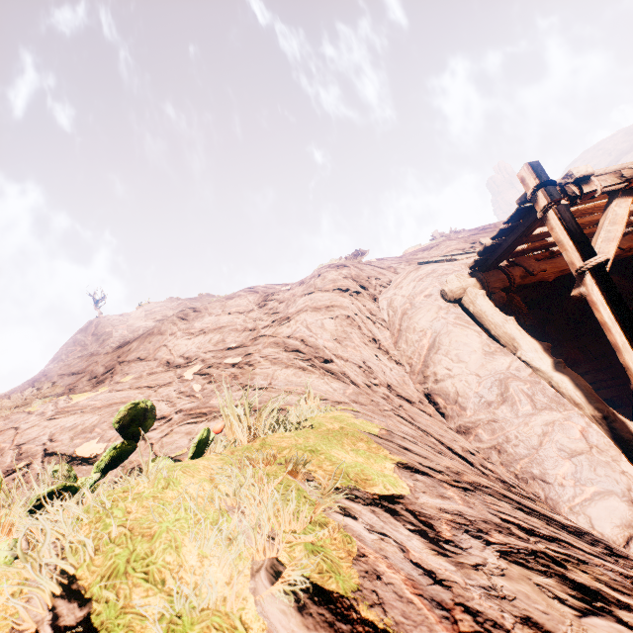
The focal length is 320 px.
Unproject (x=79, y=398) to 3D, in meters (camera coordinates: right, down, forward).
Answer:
(-4.48, 1.54, 5.98)

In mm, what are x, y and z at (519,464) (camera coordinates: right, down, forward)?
(2504, 1821, 3898)

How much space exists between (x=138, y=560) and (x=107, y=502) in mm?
287

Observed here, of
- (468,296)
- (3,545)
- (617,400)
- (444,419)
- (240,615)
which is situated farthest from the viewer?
(617,400)

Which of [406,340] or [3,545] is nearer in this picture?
[3,545]

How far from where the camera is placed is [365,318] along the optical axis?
21.9 feet

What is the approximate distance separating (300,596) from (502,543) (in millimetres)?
761

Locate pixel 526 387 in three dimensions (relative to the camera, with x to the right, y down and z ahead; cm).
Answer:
(287, 97, 432)

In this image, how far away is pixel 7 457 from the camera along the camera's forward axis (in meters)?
4.23

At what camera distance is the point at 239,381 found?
4.79 meters

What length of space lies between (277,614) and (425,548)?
544mm

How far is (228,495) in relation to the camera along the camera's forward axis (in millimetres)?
1009

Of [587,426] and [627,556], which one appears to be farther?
[587,426]

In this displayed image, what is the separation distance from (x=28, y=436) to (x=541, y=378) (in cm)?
766

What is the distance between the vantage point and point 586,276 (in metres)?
3.68

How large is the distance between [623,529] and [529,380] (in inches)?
71.0

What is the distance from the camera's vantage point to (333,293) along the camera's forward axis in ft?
24.7

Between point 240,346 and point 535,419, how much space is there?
5.22 m

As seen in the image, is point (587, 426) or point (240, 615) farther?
point (587, 426)

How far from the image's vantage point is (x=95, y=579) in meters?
0.71

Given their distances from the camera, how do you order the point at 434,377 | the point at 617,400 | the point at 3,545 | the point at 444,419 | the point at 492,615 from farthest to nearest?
the point at 617,400, the point at 434,377, the point at 444,419, the point at 3,545, the point at 492,615

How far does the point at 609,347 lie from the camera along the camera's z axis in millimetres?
8070

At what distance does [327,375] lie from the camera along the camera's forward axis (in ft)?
16.3
